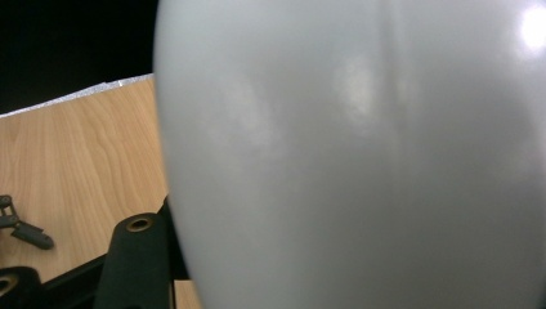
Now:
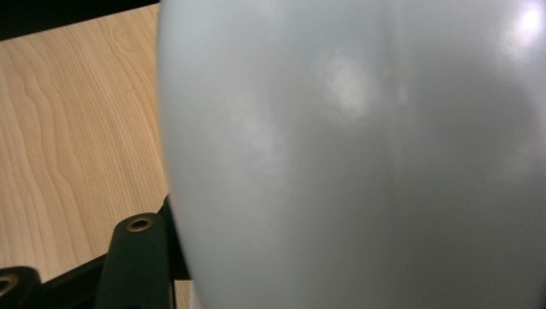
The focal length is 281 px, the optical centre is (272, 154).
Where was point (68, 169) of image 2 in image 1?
[133, 205]
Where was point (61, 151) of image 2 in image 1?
[127, 190]
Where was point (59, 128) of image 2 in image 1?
[124, 171]
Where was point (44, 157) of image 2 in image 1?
[115, 195]
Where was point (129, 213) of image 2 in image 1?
hidden
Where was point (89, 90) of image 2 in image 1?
[145, 141]
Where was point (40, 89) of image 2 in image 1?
[108, 139]
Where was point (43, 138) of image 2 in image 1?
[113, 179]
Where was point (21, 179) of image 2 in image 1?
[100, 211]
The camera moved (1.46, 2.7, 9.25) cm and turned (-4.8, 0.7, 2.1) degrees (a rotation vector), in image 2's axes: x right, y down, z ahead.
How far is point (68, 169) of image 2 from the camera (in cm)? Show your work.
In image 1: (133, 205)
Lens distortion: small
With the camera's turn undone = (133, 205) rotated by (4.8, -0.7, -2.1) degrees = (132, 186)
Disparity in x = 132 - 68 = 64 px
Pixels from centre = 132 - 272 = -140 px
Depth = (focal length * move right - pixels from centre * move ahead) / disparity = (281 * 1.46 - (-140) * 9.25) / 64 = (410.26 - (-1295)) / 64 = 1705.26 / 64 = 26.6 cm
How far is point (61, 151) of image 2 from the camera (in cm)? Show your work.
In image 1: (127, 190)
Lens distortion: small
With the camera's turn undone = (127, 190) rotated by (4.8, -0.7, -2.1) degrees = (125, 172)
Disparity in x = 125 - 61 = 64 px
Pixels from centre = 125 - 272 = -147 px
Depth = (focal length * move right - pixels from centre * move ahead) / disparity = (281 * 1.46 - (-147) * 9.25) / 64 = (410.26 - (-1359.75)) / 64 = 1770.01 / 64 = 27.7 cm
